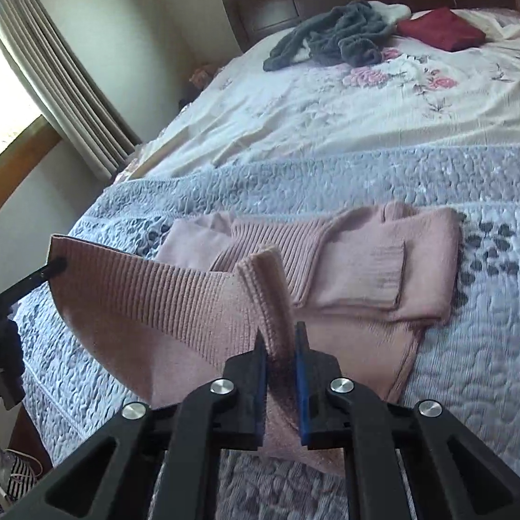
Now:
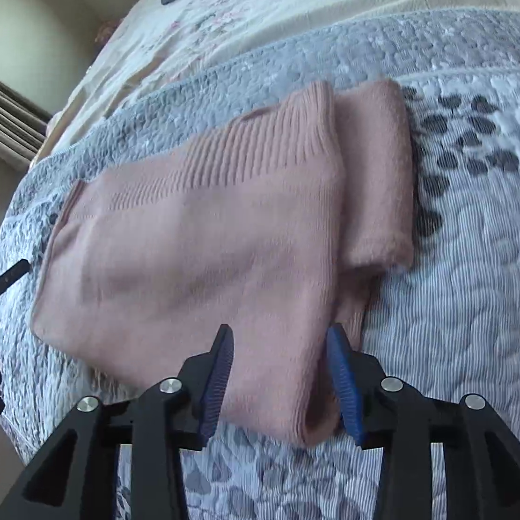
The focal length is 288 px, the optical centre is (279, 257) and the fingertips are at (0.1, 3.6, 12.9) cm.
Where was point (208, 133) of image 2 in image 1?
[319, 215]
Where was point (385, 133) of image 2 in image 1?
[444, 244]
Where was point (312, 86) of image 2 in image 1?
[401, 203]
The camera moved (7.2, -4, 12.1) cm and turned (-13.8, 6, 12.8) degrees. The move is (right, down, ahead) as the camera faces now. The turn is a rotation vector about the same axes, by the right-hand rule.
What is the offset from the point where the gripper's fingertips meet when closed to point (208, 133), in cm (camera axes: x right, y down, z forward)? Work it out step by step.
Same point in image 1: (319, 215)
Lens distortion: too large to triangulate
Depth by eye ≈ 26.6 cm
Right of the camera ≈ -7.3 cm
Down from the camera ≈ -12.6 cm
Offset = (right, down, depth) - fingertips = (-7.3, -12.6, 26.6) - (0.1, 3.6, 12.9) = (-7.4, -16.2, 13.7) cm
Between the fingers? no
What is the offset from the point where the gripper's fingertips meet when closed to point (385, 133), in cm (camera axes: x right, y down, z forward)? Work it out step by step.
Same point in image 1: (444, 244)
Lens distortion: too large to triangulate
Depth by eye ≈ 17.1 cm
Right of the camera ≈ 7.1 cm
Down from the camera ≈ -8.3 cm
Offset = (right, down, depth) - fingertips = (7.1, -8.3, 17.1) - (0.1, 3.6, 12.9) = (7.0, -11.9, 4.2) cm
Between the fingers? no
